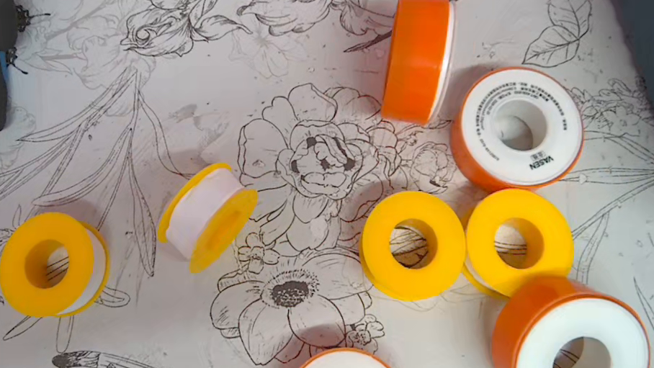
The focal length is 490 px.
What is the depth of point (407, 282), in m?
0.276
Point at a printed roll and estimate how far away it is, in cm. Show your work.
Location: (516, 133)
Edge pixels: (452, 132), (581, 123)
Size in the image = √((581 - 452)² + (132 - 123)²) = 129 px
Physical size ≈ 7.5 cm
Distance from the camera = focal length × physical size / size in the image = 490 × 7.5 / 129 = 28.5 cm
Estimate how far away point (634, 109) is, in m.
0.309
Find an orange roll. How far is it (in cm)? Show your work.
Location: (424, 19)
Edge pixels: (388, 54), (448, 63)
Size in the image = √((448 - 388)² + (63 - 54)²) = 61 px
Physical size ≈ 3.3 cm
Distance from the camera = focal length × physical size / size in the image = 490 × 3.3 / 61 = 26.5 cm
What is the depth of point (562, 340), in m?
0.246
